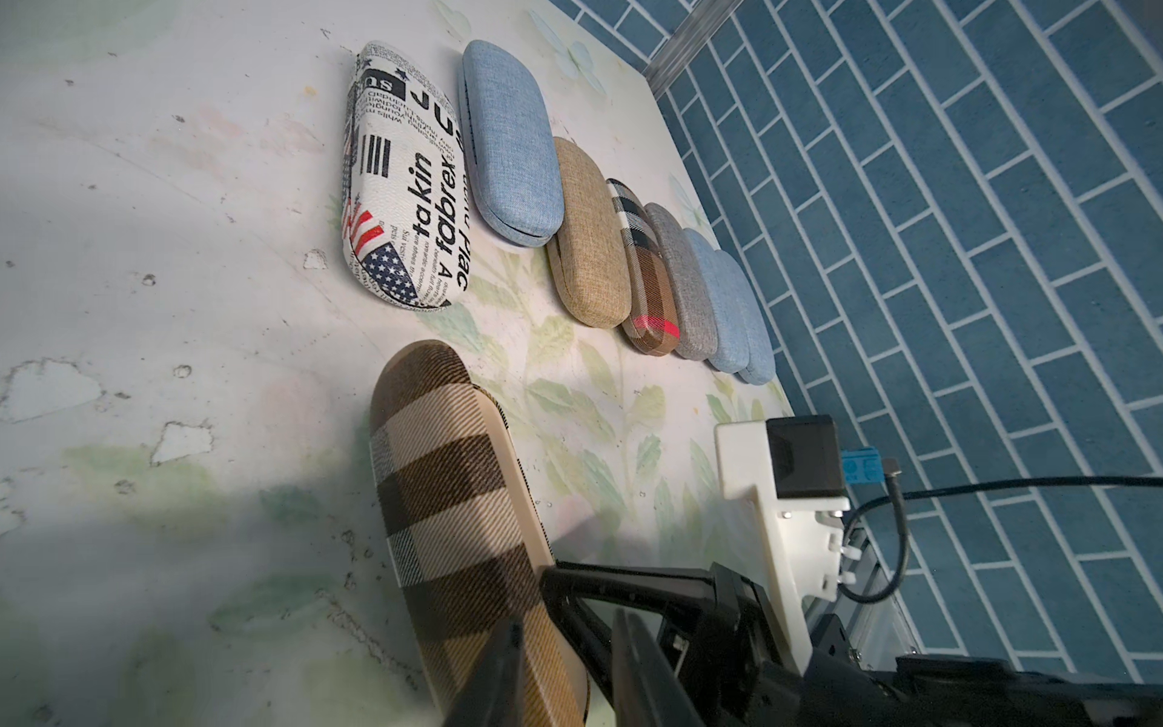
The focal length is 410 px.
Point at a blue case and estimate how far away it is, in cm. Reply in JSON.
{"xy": [510, 155], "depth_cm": 26.2}
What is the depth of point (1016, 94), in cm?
42.7
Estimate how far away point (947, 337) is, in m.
0.483
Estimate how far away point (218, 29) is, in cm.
20.3
